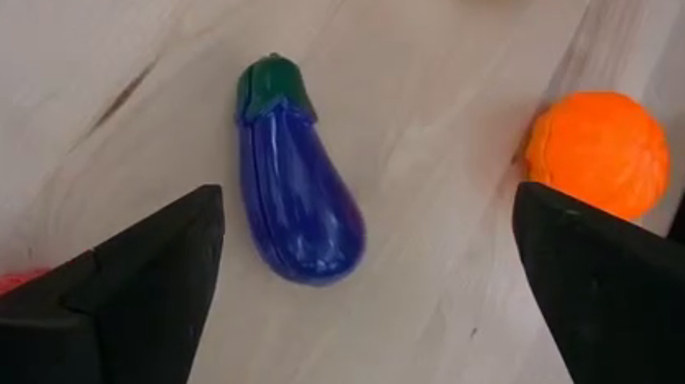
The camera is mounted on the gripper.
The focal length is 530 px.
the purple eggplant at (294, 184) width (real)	28 mm
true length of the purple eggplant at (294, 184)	68 mm
